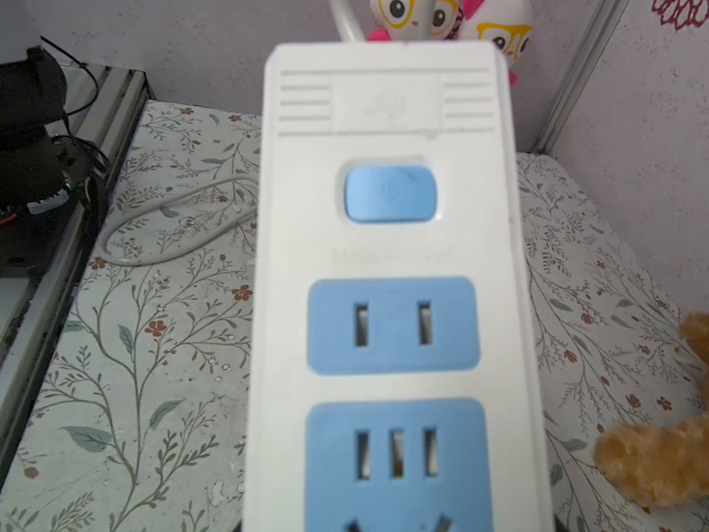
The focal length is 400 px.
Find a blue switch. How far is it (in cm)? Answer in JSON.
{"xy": [389, 195], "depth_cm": 8.6}
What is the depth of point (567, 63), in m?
0.755
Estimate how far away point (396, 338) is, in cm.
8.1
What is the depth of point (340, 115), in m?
0.088
